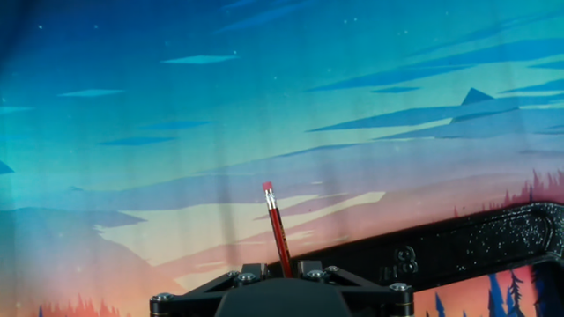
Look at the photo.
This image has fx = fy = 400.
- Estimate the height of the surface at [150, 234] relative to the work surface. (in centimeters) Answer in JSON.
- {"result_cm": 0.0}
